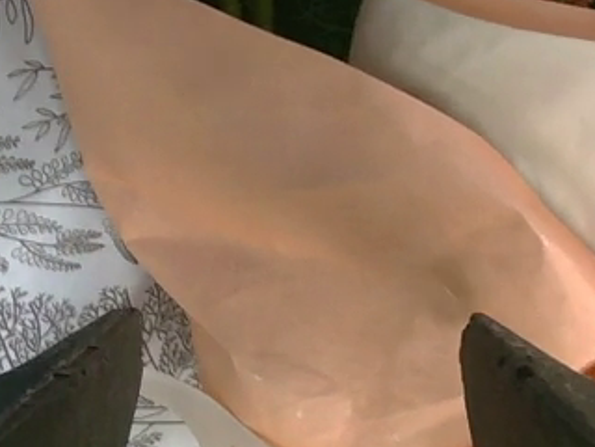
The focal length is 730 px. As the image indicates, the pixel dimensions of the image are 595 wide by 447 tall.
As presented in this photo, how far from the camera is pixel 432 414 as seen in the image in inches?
6.35

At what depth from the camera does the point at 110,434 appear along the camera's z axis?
125 mm

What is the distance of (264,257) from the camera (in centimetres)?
14.5

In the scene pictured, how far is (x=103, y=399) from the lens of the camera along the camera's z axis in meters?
0.120

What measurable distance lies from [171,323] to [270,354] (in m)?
0.064

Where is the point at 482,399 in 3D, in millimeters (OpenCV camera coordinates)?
(33, 31, 128)

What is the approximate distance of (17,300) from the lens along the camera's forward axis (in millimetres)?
179

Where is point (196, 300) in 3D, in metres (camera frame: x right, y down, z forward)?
(-0.021, 0.016, 0.154)

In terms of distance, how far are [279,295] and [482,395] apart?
4.5 centimetres

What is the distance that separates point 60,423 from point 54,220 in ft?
0.278

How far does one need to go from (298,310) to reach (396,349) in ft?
0.074

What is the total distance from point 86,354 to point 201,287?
0.136 ft

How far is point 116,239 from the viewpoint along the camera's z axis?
18.8 centimetres

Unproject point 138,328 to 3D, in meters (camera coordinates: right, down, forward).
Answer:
(-0.032, 0.021, 0.146)

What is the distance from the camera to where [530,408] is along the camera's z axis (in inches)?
3.96

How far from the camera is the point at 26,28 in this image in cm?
15.1

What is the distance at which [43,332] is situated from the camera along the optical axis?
0.188 meters
